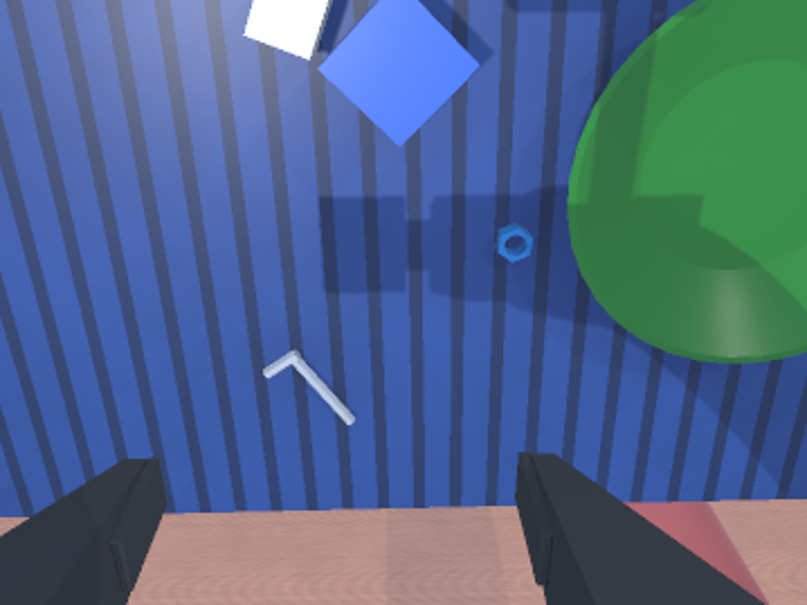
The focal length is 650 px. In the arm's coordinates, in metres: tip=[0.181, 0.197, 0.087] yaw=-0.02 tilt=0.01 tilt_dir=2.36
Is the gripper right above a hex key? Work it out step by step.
Hex key: at (311, 378)
Spot straight below the gripper: (363, 220)
Offset right in the image ≈ -0.025 m
Offset up in the image ≈ -0.073 m
Image right, in the arm's axes = (cos(yaw), sin(yaw)) = (cos(-0.02), sin(-0.02)) = (1.000, -0.020)
Image up, in the arm's axes = (-sin(yaw), cos(yaw)) = (0.020, 1.000)
Move = offset right · image right + offset up · image up = -0.025 · (1.000, -0.020) + (-0.073) · (0.020, 1.000) = (-0.026, -0.072) m
Target = tip + move = (0.181, 0.197) + (-0.026, -0.072) = (0.155, 0.125) m
Length of the move = √((-0.026)² + (-0.072)²) = 0.077 m
Lined up (within 0.02 m)? 0.077 ≥ 0.02, so no
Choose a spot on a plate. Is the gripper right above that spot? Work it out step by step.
Plate: at (774, 163)
Spot straight below the gripper: (363, 220)
Offset right in the image ≈ 0.157 m
Offset up in the image ≈ 0.023 m
Image right, in the arm's axes = (cos(yaw), sin(yaw)) = (cos(-0.02), sin(-0.02)) = (1.000, -0.020)
Image up, in the arm's axes = (-sin(yaw), cos(yaw)) = (0.020, 1.000)
Move = offset right · image right + offset up · image up = 0.157 · (1.000, -0.020) + 0.023 · (0.020, 1.000) = (0.157, 0.020) m
Target = tip + move = (0.181, 0.197) + (0.157, 0.020) = (0.338, 0.217) m
Length of the move = √(0.157² + 0.020²) = 0.158 m
Lined up (within 0.02 m)? 0.158 ≥ 0.02, so no
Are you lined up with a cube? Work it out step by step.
Cube: at (399, 64)
Spot straight below the gripper: (363, 220)
Offset right in the image ≈ 0.014 m
Offset up in the image ≈ 0.066 m
Image right, in the arm's axes = (cos(yaw), sin(yaw)) = (cos(-0.02), sin(-0.02)) = (1.000, -0.020)
Image up, in the arm's axes = (-sin(yaw), cos(yaw)) = (0.020, 1.000)
Move = offset right · image right + offset up · image up = 0.014 · (1.000, -0.020) + 0.066 · (0.020, 1.000) = (0.015, 0.066) m
Target = tip + move = (0.181, 0.197) + (0.015, 0.066) = (0.196, 0.263) m
Length of the move = √(0.015² + 0.066²) = 0.068 m
Lined up (within 0.02 m)? 0.068 ≥ 0.02, so no
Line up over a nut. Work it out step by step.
Nut: at (518, 250)
Spot straight below the gripper: (363, 220)
Offset right in the image ≈ 0.062 m
Offset up in the image ≈ -0.013 m
Image right, in the arm's axes = (cos(yaw), sin(yaw)) = (cos(-0.02), sin(-0.02)) = (1.000, -0.020)
Image up, in the arm's axes = (-sin(yaw), cos(yaw)) = (0.020, 1.000)
Move = offset right · image right + offset up · image up = 0.062 · (1.000, -0.020) + (-0.013) · (0.020, 1.000) = (0.062, -0.014) m
Target = tip + move = (0.181, 0.197) + (0.062, -0.014) = (0.243, 0.183) m
Length of the move = √(0.062² + (-0.014)²) = 0.064 m
Already lined up (within 0.02 m)? 0.064 ≥ 0.02, so no
